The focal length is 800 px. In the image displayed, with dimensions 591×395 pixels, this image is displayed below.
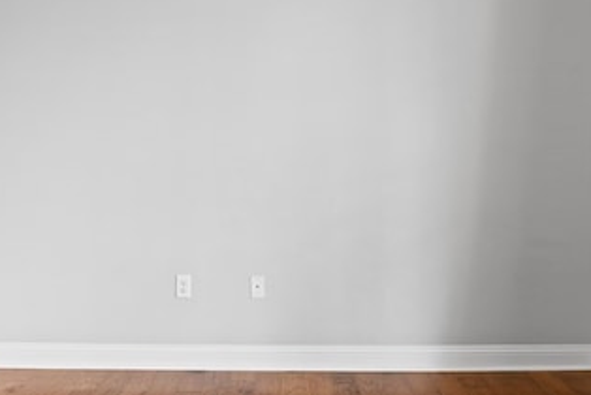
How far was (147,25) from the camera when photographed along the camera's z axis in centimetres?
404

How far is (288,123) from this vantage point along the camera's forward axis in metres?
4.03

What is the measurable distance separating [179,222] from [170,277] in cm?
28

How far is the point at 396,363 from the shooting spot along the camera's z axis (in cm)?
406

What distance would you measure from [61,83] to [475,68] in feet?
6.82

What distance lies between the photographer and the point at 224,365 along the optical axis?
162 inches

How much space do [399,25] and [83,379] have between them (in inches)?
91.0

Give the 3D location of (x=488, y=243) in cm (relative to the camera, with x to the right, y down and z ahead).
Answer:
(98, 23, 401)

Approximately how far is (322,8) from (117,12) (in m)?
1.02

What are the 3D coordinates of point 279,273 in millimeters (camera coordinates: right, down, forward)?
(-75, 381, 4094)

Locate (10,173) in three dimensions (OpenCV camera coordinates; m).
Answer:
(-1.42, -0.12, 4.15)

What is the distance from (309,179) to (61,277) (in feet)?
4.39

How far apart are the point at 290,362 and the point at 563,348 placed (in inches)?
54.4

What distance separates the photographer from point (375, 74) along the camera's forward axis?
3984mm

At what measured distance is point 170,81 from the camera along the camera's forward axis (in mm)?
4056

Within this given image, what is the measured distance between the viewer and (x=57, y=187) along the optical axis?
13.6 feet

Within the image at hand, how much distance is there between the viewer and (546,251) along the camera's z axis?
13.1ft

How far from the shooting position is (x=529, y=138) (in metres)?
3.95
